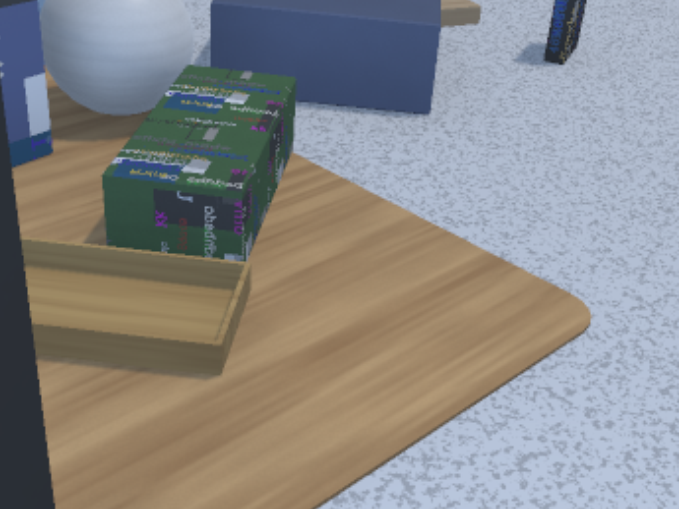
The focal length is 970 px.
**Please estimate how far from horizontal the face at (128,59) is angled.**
About 87°

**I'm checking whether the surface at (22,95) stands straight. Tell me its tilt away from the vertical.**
About 0°

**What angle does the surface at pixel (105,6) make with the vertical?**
About 40°

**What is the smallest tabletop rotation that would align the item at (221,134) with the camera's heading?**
About 5°

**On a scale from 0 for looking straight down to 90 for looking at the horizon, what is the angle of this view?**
About 60°

